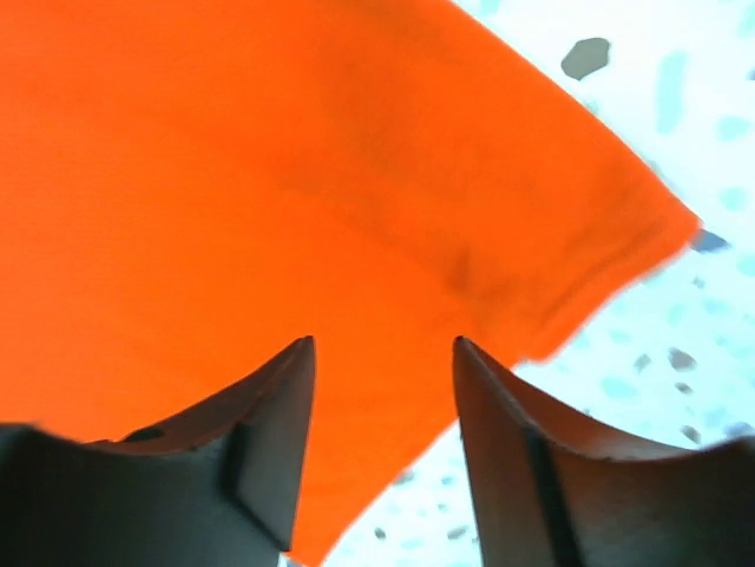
The straight-line distance between the gripper tips and the orange t-shirt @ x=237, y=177 is 10.1 centimetres.
